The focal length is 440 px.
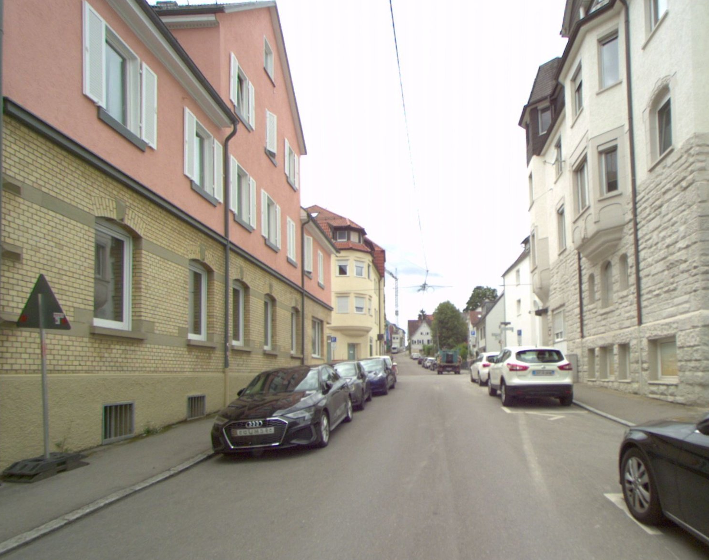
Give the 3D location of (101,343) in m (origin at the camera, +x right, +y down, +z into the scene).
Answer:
(-4.25, 1.18, 8.39)

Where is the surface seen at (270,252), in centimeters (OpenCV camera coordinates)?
(-275, -85, 1662)

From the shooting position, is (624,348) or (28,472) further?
(624,348)

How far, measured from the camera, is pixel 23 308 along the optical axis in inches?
273

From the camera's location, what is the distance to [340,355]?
36.6 meters

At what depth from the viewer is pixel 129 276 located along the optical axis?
959 centimetres

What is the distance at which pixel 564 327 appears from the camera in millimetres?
17981

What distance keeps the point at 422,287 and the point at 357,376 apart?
18.8 meters

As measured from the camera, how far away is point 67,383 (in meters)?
7.60

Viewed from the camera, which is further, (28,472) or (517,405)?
(517,405)

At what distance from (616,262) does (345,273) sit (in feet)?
106

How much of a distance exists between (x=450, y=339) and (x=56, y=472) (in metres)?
72.7

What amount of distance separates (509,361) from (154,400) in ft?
26.6

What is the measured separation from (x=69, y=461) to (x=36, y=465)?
57cm

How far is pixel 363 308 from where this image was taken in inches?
1474

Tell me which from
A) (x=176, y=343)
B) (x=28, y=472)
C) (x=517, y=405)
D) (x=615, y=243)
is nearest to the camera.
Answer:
(x=28, y=472)

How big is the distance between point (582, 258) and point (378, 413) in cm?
994

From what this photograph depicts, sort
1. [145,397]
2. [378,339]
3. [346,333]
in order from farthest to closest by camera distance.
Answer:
[378,339] > [346,333] > [145,397]

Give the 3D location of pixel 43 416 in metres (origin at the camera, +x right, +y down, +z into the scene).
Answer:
(-4.30, 2.00, 6.84)

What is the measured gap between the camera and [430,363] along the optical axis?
60.0m

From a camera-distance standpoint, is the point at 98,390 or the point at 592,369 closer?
the point at 98,390

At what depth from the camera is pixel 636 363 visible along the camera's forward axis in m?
10.7

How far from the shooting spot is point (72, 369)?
7783 millimetres
